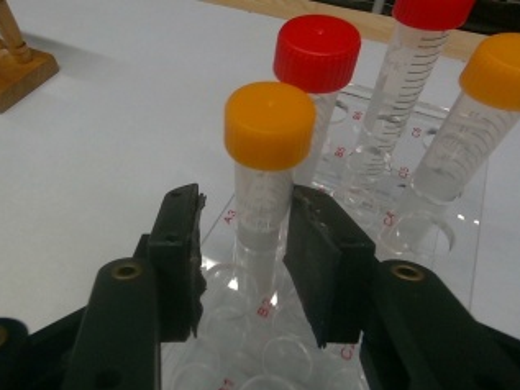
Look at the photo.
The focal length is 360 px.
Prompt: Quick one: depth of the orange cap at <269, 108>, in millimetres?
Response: Its depth is about 79 millimetres.

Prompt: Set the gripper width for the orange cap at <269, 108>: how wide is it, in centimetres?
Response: It measures about 1.9 centimetres.

